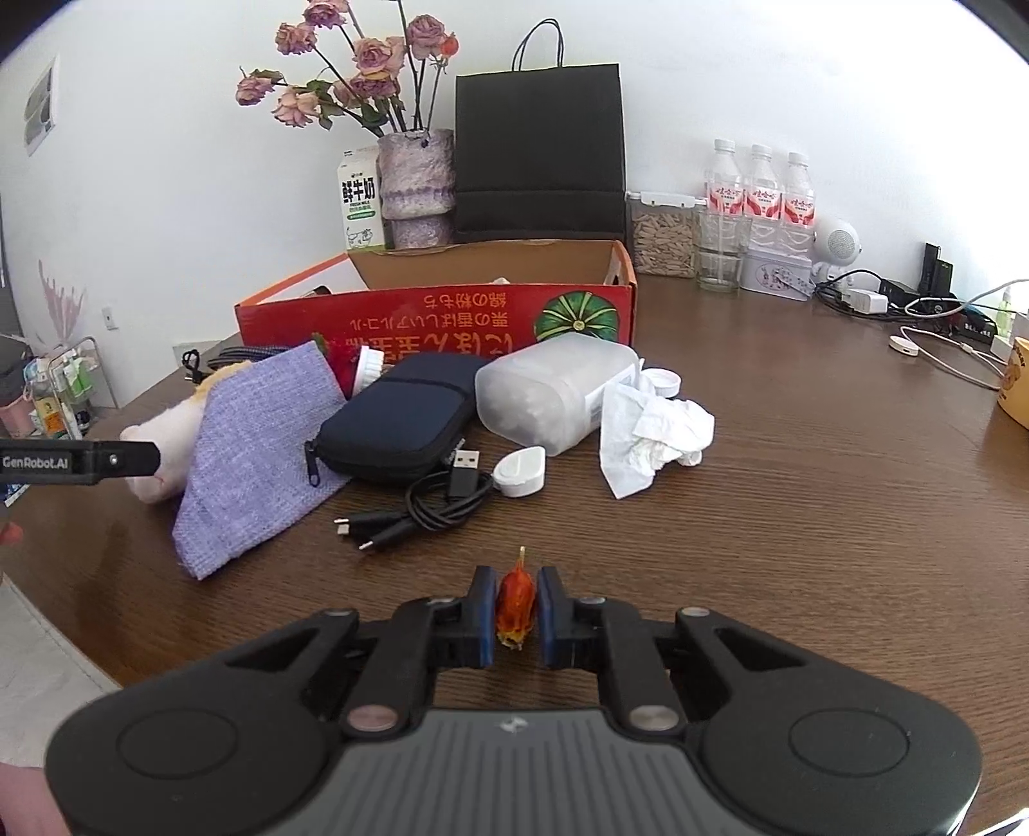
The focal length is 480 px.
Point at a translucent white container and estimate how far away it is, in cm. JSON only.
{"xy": [541, 396], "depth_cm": 24.6}
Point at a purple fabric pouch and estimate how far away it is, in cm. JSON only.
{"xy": [248, 489], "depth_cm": 21.4}
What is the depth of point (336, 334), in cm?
34.9
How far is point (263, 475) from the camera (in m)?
0.22
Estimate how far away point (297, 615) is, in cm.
17.8
